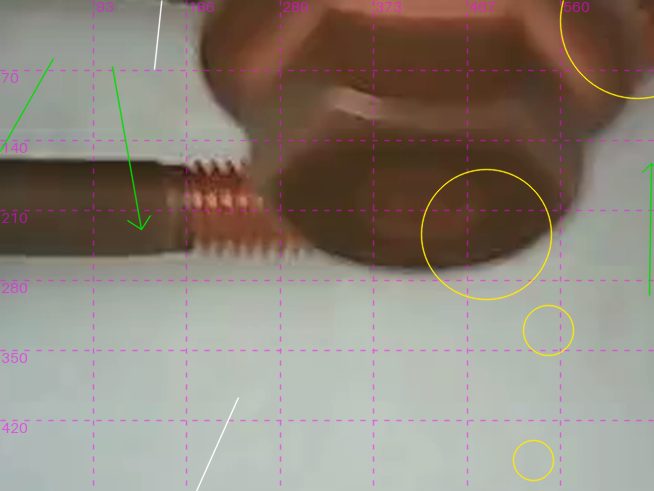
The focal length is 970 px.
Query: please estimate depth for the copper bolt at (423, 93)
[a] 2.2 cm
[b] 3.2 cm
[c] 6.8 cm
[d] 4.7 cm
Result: c
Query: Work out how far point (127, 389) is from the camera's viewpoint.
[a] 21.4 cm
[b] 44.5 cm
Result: a
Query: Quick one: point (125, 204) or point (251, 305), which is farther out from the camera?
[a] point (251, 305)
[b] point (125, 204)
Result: a
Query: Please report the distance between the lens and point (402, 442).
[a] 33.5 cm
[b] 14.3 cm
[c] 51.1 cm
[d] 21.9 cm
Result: d
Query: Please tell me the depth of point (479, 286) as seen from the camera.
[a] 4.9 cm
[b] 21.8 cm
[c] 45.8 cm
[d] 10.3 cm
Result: b
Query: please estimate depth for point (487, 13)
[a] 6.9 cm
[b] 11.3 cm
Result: a
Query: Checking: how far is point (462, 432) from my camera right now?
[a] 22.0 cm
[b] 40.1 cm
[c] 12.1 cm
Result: a
